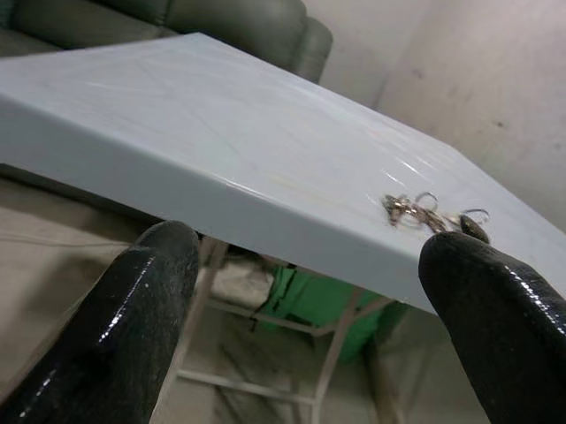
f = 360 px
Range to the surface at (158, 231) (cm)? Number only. 8.9
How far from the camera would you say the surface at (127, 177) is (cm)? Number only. 21.8
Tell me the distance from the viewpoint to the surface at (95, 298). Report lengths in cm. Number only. 6.2
